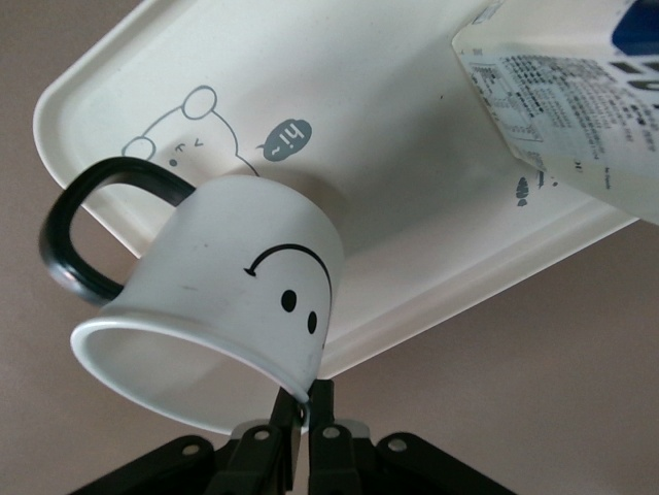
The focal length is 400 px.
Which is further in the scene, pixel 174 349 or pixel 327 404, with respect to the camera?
pixel 174 349

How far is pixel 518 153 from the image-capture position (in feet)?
0.64

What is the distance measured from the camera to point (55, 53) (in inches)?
7.12

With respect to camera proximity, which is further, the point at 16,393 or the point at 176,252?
the point at 16,393

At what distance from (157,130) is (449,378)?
24.3 centimetres

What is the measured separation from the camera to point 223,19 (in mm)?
175

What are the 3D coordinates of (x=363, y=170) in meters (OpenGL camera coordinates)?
(0.016, 0.043, -0.210)

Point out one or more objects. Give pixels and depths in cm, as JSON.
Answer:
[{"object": "milk", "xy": [566, 114], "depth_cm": 13.8}, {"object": "tray", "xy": [412, 155], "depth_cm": 20.7}, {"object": "cup", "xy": [238, 299], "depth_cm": 12.7}, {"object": "black handle", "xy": [62, 249], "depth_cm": 12.4}]

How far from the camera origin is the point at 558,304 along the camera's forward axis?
25.5 centimetres

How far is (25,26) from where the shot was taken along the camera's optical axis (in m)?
0.18

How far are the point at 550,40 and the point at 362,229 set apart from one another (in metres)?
0.13

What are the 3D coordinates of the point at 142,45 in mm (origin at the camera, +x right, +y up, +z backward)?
(-86, 93, -179)

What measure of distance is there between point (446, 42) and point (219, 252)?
0.461 feet

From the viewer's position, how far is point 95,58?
0.18 meters

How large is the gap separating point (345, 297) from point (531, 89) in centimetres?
14.9

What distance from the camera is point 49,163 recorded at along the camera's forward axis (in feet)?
0.64

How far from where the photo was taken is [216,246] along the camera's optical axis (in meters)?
0.14

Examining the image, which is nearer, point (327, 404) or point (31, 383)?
point (327, 404)
